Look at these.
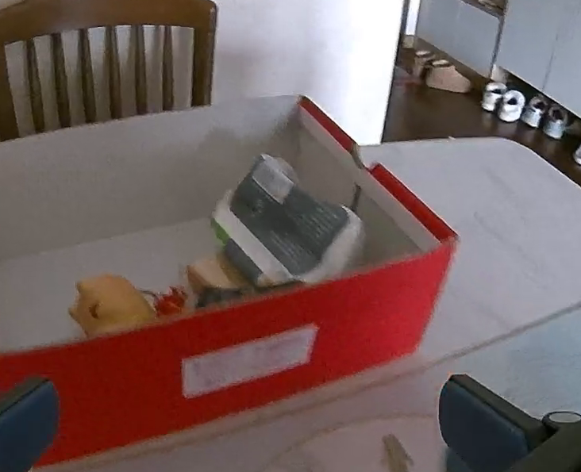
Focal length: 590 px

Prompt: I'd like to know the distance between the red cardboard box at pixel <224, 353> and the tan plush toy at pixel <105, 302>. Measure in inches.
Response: About 3.8in.

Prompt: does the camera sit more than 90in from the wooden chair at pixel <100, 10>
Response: Nope.

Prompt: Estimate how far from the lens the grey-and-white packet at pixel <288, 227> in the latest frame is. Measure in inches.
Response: About 15.9in.

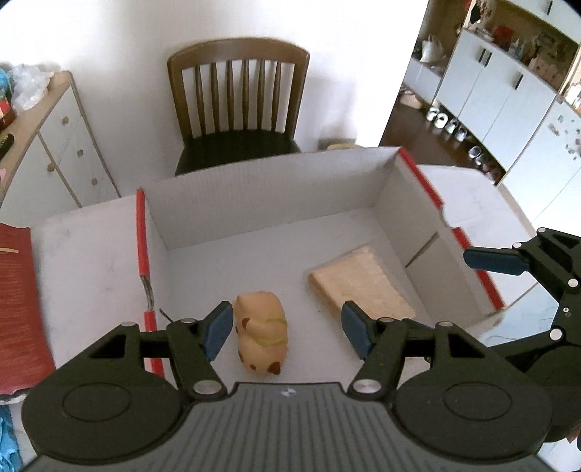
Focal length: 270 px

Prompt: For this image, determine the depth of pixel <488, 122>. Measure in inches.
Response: About 60.5in.

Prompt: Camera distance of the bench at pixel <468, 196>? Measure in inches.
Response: About 16.3in.

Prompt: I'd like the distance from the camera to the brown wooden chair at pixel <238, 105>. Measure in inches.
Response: About 34.7in.

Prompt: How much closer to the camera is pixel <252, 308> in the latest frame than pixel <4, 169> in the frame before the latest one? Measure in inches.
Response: 7.0in.

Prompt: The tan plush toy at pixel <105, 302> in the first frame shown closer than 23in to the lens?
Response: Yep.

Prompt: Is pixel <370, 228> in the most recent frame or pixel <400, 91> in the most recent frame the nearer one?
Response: Pixel <370, 228> in the most recent frame.

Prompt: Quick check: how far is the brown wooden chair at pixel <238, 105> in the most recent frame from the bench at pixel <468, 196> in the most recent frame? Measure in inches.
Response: About 31.5in.

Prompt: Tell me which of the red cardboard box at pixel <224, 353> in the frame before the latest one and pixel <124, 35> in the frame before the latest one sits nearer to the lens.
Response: The red cardboard box at pixel <224, 353> in the frame before the latest one.

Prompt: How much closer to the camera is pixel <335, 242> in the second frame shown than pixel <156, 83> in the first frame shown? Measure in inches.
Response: 32.2in.

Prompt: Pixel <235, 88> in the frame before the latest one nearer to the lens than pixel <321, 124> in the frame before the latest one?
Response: Nope.

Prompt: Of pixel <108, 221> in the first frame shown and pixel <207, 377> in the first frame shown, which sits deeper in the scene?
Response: Pixel <108, 221> in the first frame shown.

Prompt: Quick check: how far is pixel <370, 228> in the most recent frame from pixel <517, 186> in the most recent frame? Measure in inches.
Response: About 77.9in.

